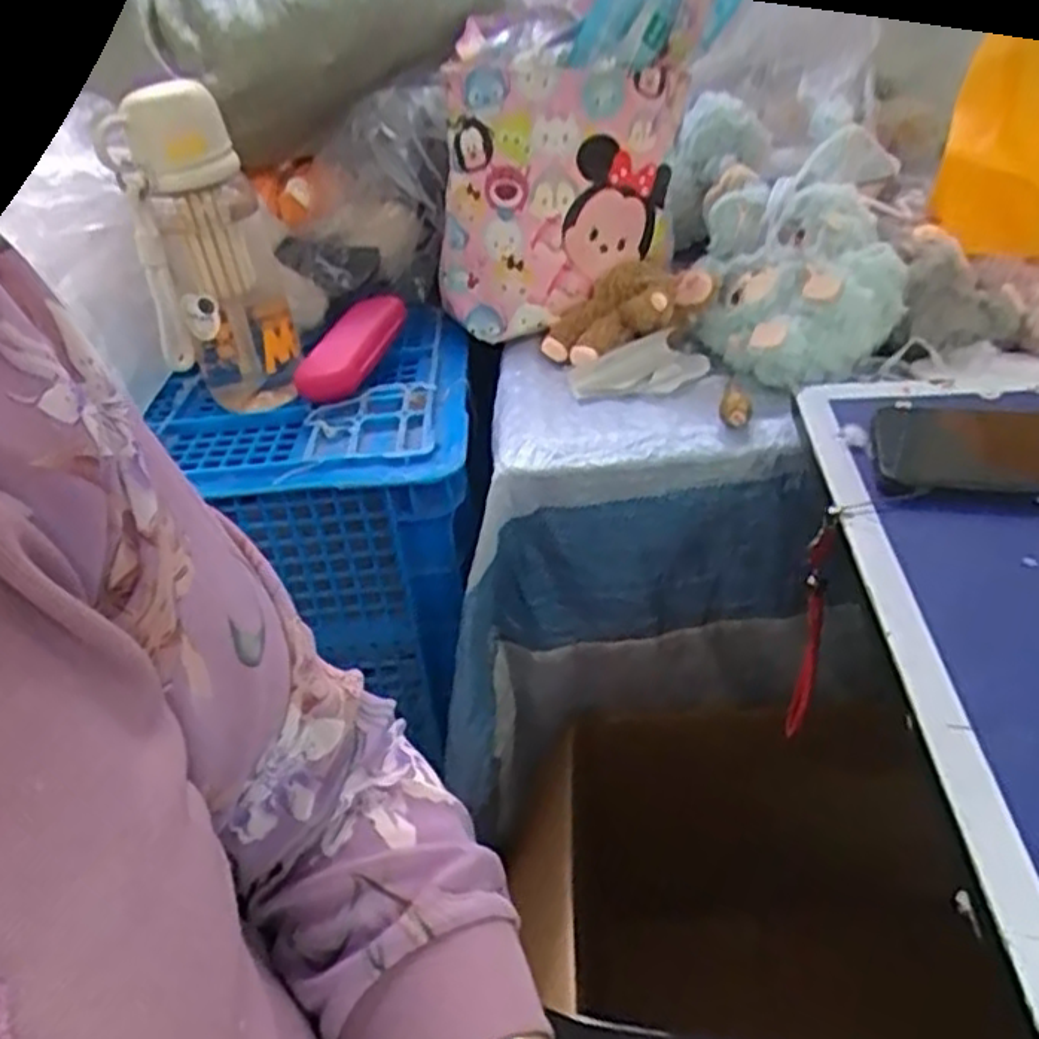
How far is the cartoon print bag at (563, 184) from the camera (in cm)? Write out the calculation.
Edges: (537, 59), (537, 332)
Real span ≈ 21.5 cm
Apparent span = 332 - 59 = 273 px
Focal length ≈ 910 px
Distance from the camera = focal length × real span / apparent span = 910 × 21.5 / 273 = 71.7 cm
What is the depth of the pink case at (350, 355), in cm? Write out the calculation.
Edges: (398, 296), (306, 400)
Real span ≈ 11.0 cm
Apparent span = √((398 - 306)² + (400 - 296)²) = 139 px
Distance from the camera = focal length × real span / apparent span = 910 × 11.0 / 139 = 72.0 cm
